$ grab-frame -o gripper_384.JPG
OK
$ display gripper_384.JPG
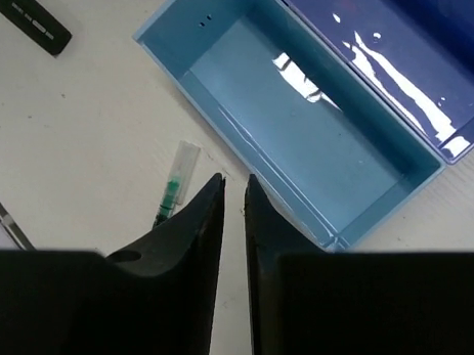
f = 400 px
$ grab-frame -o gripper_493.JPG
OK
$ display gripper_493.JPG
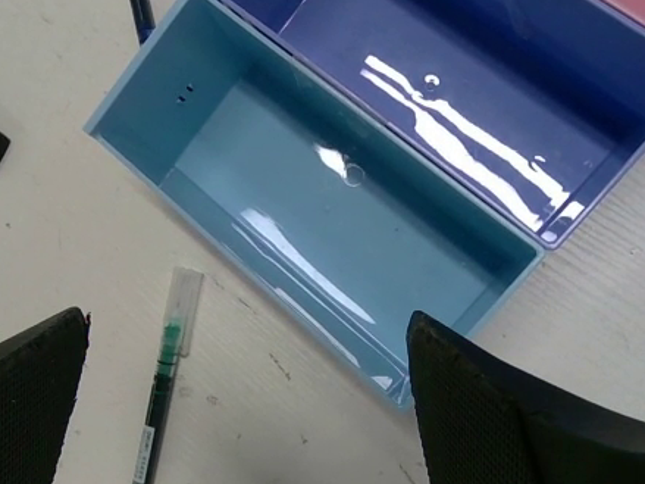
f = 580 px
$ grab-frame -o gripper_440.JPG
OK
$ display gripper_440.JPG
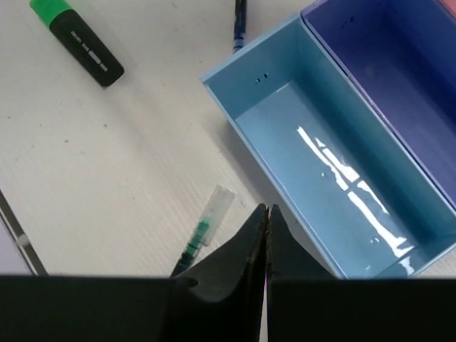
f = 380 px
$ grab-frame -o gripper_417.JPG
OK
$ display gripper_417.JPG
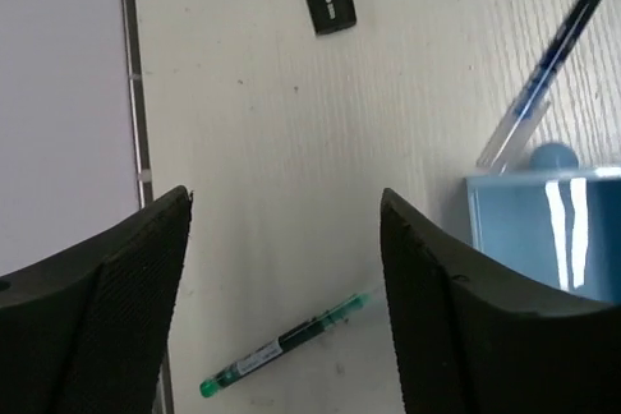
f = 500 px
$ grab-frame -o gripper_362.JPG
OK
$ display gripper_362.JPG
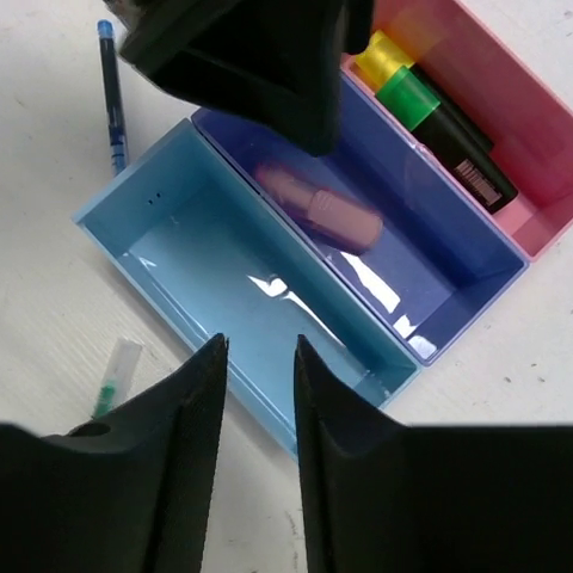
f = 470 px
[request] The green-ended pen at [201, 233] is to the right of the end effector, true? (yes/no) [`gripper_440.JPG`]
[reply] no
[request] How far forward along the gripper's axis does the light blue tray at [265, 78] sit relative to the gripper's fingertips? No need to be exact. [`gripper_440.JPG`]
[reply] 6 inches
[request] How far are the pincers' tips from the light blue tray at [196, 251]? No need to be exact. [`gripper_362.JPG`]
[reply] 6 inches
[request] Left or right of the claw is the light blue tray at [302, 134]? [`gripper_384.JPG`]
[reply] right
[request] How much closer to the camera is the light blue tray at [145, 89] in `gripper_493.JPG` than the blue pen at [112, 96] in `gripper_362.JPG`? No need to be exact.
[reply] 2 inches
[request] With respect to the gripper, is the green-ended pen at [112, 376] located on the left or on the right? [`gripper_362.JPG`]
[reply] left
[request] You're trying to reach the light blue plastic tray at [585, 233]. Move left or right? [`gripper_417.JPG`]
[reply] right
